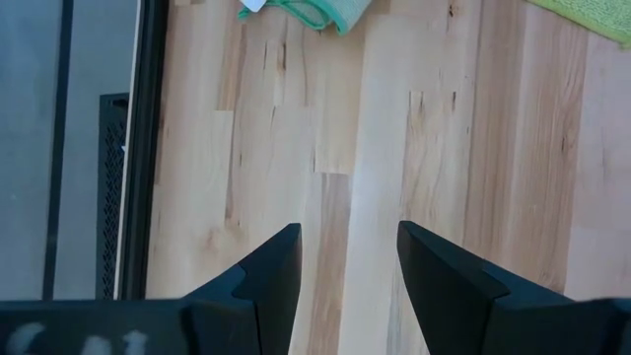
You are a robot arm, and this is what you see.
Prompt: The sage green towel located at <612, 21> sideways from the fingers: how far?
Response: Right 21.4 cm.

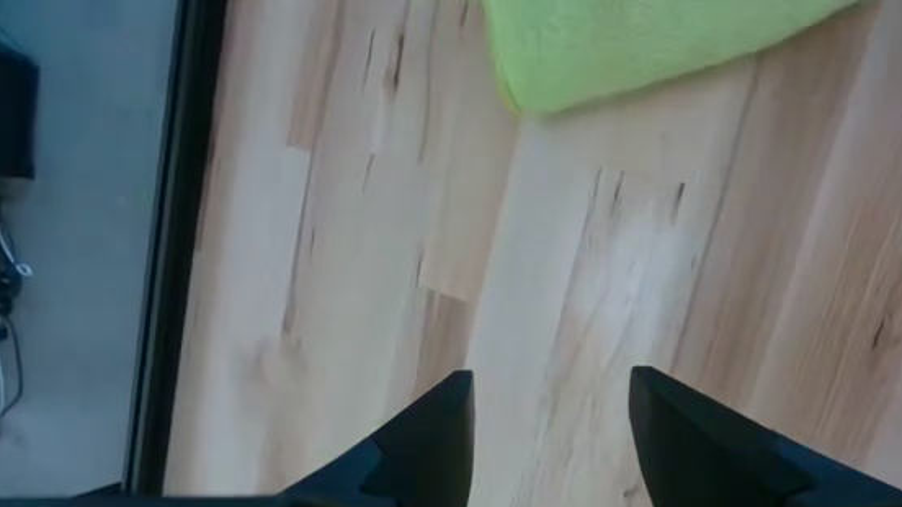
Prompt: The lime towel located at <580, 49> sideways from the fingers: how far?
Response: Right 2.6 cm.

